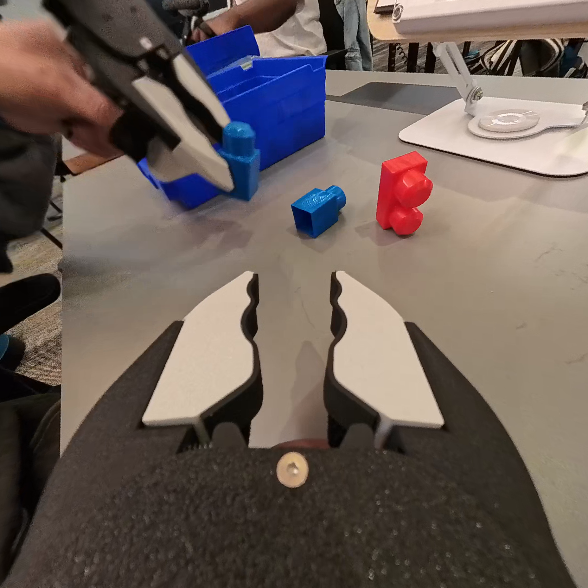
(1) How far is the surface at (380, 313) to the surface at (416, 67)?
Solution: around 348.9 cm
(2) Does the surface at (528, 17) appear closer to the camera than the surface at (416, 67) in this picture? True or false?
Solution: true
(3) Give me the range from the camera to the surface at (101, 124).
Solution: around 19.5 cm
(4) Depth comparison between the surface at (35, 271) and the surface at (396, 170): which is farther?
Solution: the surface at (35, 271)
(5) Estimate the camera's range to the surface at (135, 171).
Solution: around 53.0 cm
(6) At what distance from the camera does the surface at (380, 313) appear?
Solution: around 9.7 cm
